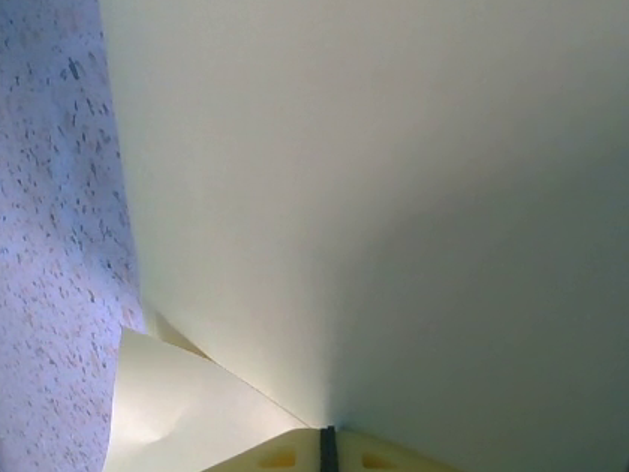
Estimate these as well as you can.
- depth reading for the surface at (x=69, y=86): 132 millimetres.
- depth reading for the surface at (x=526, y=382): 65 millimetres.
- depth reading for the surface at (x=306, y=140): 79 millimetres.
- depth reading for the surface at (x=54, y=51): 133 millimetres.
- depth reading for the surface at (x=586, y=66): 51 millimetres.
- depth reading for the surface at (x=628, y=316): 54 millimetres.
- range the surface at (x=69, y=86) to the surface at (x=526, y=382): 115 millimetres.
